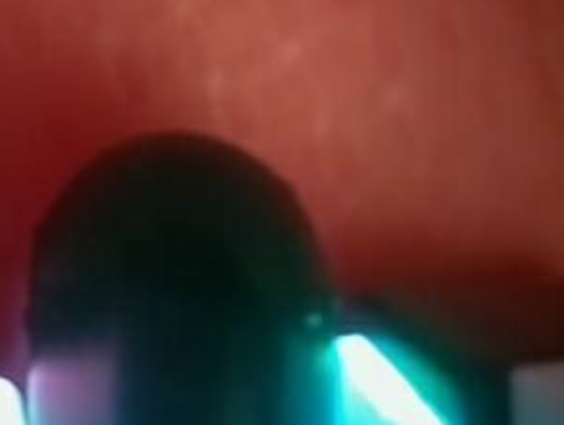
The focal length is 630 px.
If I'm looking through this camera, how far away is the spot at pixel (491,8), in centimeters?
Its depth is about 7.0cm.
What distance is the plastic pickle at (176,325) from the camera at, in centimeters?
Around 5.8cm.
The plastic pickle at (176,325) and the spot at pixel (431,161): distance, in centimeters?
Around 3.3cm, point to point.
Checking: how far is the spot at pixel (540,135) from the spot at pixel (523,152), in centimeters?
Looks like 0.3cm.
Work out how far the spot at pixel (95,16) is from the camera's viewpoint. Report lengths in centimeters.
Approximately 6.2cm.
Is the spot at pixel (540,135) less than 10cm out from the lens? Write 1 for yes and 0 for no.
1
